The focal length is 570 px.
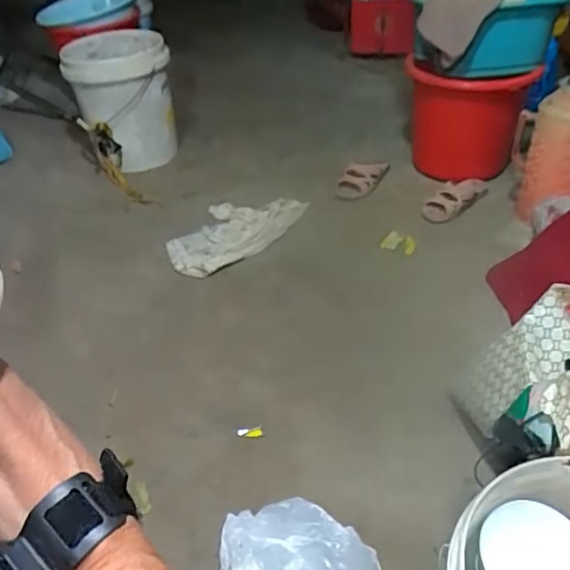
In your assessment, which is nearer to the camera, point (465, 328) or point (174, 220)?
point (465, 328)

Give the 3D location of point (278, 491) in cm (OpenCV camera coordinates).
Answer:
(-1.0, 30.5, 84.1)

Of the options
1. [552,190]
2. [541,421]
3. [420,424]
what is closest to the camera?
[541,421]

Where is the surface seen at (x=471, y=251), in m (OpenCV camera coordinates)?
(0.399, -0.072, 1.220)

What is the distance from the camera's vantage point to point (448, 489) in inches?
32.31

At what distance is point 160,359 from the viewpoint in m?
1.06

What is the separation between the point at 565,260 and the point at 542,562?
56.1 centimetres

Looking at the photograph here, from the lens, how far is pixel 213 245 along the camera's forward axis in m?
1.30

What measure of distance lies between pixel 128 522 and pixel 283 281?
90.0 cm

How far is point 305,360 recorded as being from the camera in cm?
103.9

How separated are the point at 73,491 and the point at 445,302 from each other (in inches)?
36.18

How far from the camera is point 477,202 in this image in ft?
4.28

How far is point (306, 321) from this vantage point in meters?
1.09

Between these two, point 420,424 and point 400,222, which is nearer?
point 420,424

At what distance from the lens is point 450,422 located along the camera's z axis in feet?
2.91

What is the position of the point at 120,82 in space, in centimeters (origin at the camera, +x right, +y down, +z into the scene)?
(-41.6, -51.1, 144.0)

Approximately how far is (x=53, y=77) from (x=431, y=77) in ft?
5.34

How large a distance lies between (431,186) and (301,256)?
1.291 ft

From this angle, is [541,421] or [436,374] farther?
[436,374]

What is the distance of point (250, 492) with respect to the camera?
841mm

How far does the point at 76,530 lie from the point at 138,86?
1.33m

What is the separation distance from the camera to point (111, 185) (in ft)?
5.21

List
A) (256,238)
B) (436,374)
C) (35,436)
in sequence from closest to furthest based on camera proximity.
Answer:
(35,436)
(436,374)
(256,238)
